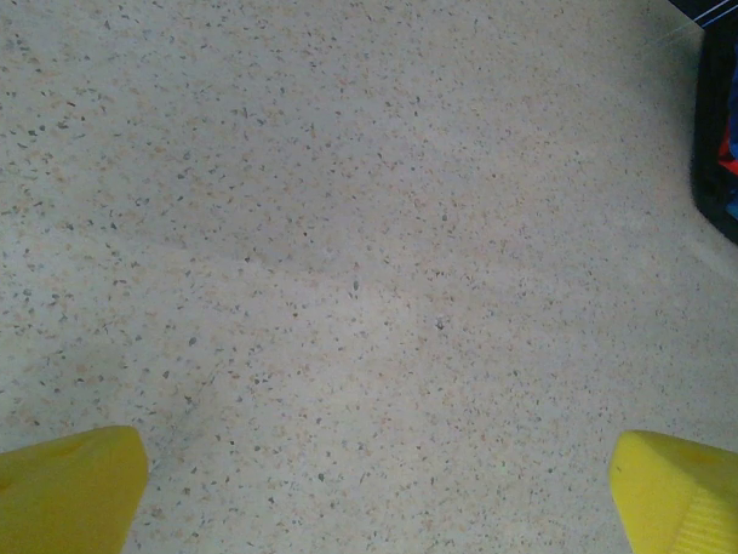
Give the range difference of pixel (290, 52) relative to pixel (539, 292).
-74 mm
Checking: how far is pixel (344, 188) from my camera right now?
280 mm
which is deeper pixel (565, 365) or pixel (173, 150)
pixel (565, 365)
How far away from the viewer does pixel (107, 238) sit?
212 mm
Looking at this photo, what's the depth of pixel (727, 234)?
504 mm
